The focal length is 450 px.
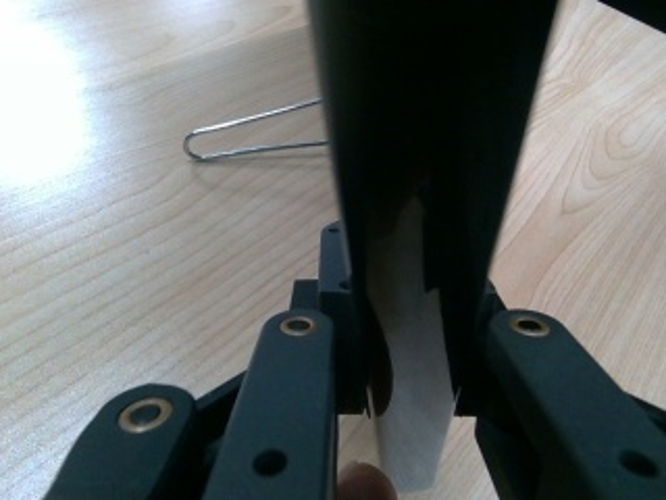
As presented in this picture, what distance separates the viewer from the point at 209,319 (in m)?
0.15

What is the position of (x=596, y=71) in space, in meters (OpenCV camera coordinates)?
(0.204, -0.138, 0.344)

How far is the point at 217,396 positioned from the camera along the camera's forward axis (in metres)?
0.07

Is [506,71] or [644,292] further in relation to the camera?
[644,292]

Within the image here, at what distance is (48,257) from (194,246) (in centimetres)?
4.8

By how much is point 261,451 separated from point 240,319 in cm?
10.5

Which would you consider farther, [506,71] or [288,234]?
[288,234]

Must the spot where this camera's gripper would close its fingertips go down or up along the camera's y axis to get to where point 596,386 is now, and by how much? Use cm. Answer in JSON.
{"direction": "down", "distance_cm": 1.7}

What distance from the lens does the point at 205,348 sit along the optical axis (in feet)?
0.48

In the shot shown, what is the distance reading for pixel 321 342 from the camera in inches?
2.86

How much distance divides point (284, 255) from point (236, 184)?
0.137 ft

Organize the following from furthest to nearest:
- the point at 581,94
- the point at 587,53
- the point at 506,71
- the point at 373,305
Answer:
the point at 587,53, the point at 581,94, the point at 373,305, the point at 506,71

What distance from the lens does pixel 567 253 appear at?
0.21 meters

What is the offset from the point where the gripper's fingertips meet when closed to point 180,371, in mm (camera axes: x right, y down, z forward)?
(-59, 35, 28)

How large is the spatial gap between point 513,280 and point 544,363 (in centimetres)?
13.2

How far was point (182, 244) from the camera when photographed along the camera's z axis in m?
0.17

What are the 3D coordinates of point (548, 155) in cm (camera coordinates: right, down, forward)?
(12.4, -5.4, 25.7)

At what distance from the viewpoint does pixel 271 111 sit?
0.755 feet

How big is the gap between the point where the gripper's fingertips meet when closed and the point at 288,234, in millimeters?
77

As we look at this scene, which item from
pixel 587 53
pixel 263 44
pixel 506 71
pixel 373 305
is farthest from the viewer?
pixel 587 53

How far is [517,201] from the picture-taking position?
0.22 m

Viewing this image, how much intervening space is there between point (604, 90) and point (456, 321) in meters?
0.34

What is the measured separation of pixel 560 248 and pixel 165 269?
17.2cm

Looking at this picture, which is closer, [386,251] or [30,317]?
[386,251]

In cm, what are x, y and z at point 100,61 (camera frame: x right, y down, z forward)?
(-11.7, -9.5, 22.9)

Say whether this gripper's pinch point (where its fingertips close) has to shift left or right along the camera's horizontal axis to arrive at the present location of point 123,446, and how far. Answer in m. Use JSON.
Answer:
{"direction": "left", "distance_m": 0.037}

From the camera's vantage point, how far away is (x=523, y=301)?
0.18 metres
